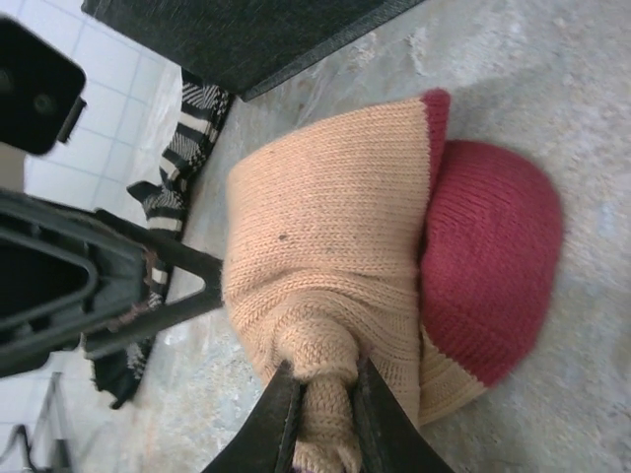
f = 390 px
What is the distance between the camera and the point at (213, 115) in cm? 30.3 cm
Which is farther out, the point at (567, 246) or the point at (321, 436)? The point at (567, 246)
How far off is the point at (399, 97) from whoever took this picture in cm? 15.1 cm
Estimate depth: the point at (390, 191). Answer in cm. 9.6 cm
how far away is the point at (321, 436) from the point at (390, 191)
Answer in cm. 5.7 cm
I need to know: is the point at (608, 49) over 22 cm from the camera? (Y/N) N
How much is the distance from the point at (399, 97) to the point at (213, 115) in cm? 19.5 cm
For this image, is the point at (125, 409) less than 20 cm away from the camera? (Y/N) N
